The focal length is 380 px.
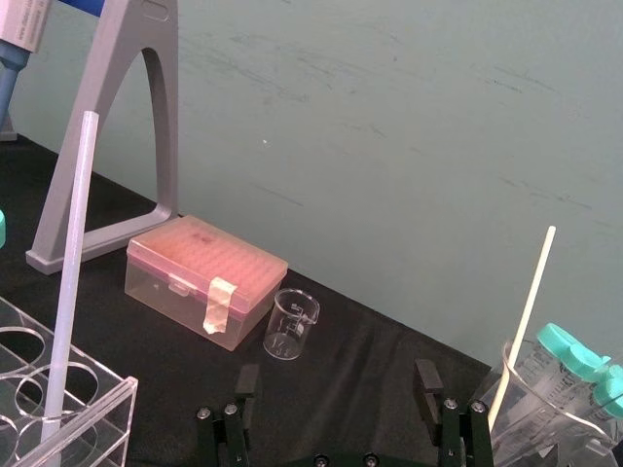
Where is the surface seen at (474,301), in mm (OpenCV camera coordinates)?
(287, 111, 689)

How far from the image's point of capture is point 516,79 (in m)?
0.56

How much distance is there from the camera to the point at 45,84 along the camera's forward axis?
0.83 meters

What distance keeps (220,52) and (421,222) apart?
476mm

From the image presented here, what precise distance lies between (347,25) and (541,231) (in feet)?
1.50

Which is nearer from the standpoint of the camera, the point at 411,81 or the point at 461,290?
the point at 411,81

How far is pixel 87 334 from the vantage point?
28.5cm

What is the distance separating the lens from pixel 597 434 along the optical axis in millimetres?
231

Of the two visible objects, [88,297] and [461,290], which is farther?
[461,290]

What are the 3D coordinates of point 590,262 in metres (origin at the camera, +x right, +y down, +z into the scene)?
(0.443, 0.036, 0.612)

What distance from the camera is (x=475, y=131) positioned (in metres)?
0.60

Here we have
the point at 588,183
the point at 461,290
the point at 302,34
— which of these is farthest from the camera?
the point at 461,290

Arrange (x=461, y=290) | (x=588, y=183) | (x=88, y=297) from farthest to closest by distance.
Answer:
(x=461, y=290) → (x=588, y=183) → (x=88, y=297)

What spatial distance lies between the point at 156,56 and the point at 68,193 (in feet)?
0.45

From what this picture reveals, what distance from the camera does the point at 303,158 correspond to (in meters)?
0.71

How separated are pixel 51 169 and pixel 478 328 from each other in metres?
0.72

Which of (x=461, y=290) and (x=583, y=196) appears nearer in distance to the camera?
(x=583, y=196)

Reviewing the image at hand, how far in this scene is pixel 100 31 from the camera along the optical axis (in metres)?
0.28

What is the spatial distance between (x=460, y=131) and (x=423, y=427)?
0.46 m

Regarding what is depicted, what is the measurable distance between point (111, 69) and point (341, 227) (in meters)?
0.49

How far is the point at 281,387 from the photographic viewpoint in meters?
0.30

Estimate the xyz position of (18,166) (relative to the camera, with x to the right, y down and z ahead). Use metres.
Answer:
(-0.360, -0.089, 0.461)

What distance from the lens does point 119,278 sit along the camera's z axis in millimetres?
348
